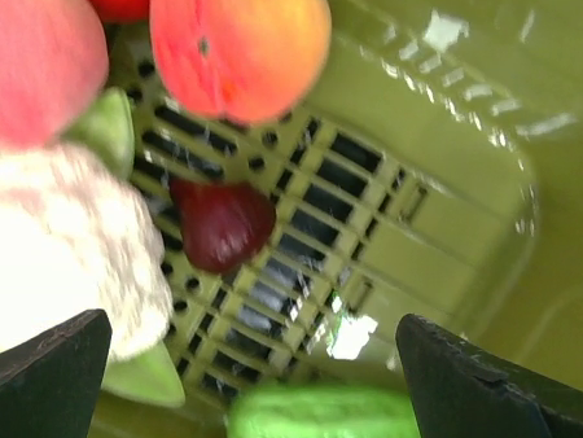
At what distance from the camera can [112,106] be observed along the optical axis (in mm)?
242

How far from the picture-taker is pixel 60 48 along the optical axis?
0.668 ft

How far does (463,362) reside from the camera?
106mm

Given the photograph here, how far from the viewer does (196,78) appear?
224mm

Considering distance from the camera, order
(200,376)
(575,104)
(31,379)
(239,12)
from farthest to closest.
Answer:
(200,376) → (575,104) → (239,12) → (31,379)

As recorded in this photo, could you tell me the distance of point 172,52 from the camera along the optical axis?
0.220 metres

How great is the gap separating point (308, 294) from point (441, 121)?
0.407ft

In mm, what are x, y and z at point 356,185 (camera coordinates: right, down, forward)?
(37, -18, 296)

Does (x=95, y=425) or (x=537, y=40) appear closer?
(x=537, y=40)

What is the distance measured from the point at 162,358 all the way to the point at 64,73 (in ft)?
0.482

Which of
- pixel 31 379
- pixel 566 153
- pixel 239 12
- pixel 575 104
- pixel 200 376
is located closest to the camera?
pixel 31 379

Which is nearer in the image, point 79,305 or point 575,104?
point 79,305

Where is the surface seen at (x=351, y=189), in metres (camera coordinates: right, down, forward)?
(0.034, -0.016, 0.296)

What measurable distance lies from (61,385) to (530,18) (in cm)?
20.3

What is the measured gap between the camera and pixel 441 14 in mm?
229

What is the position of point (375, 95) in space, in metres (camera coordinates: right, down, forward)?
(0.046, -0.068, 0.290)

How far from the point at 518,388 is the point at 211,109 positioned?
0.179m

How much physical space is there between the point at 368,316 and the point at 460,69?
0.473 ft

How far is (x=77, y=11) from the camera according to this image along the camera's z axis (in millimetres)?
209

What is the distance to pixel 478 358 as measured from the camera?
108 millimetres

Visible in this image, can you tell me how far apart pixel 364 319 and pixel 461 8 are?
172 mm

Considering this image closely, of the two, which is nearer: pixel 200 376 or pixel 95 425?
pixel 95 425

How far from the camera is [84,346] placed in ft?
0.408
